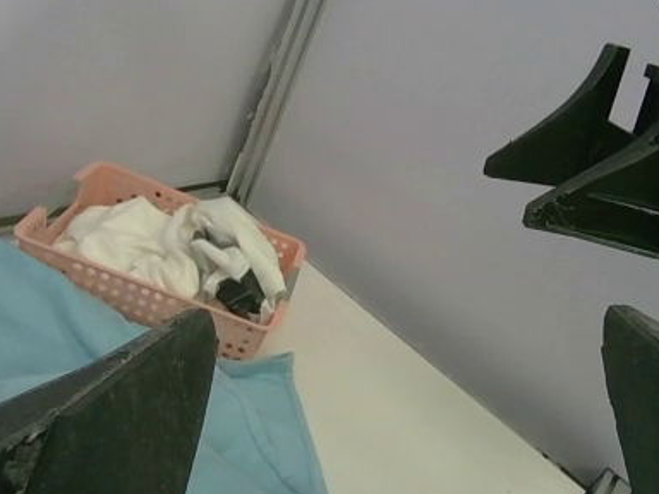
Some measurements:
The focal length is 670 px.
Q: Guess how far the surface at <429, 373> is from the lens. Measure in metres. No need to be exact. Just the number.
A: 0.93
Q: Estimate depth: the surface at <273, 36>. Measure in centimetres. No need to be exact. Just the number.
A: 104
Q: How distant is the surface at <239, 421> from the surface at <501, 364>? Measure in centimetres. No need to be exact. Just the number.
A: 42
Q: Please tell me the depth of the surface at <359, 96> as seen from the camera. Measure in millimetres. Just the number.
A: 1000
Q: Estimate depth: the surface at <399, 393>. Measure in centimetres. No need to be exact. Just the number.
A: 87
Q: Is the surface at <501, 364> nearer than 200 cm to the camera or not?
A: Yes
